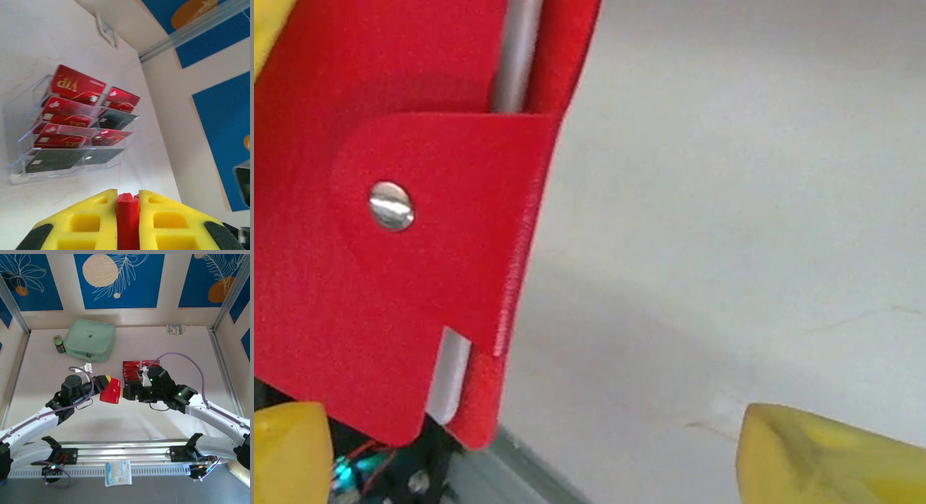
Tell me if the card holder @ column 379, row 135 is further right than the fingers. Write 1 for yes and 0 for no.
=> 0
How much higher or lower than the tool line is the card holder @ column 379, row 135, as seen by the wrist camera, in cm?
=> up by 2.7 cm
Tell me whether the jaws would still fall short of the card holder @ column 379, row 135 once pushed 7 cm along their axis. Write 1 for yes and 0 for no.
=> 0
